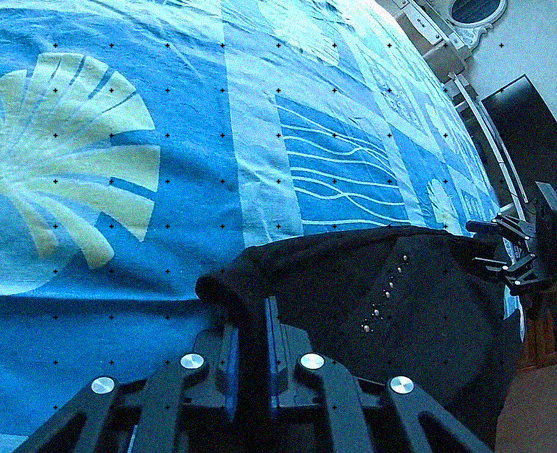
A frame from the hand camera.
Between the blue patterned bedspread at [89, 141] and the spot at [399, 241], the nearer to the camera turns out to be the blue patterned bedspread at [89, 141].
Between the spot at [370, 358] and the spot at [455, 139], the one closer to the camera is the spot at [370, 358].
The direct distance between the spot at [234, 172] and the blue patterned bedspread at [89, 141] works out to 7.8cm.
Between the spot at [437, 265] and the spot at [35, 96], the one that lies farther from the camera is the spot at [437, 265].
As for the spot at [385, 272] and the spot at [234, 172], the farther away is the spot at [385, 272].
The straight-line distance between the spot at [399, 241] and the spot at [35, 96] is 25.5cm.
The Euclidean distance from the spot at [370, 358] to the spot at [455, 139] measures 73.1cm.
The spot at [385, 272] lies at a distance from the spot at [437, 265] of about 9.7cm.
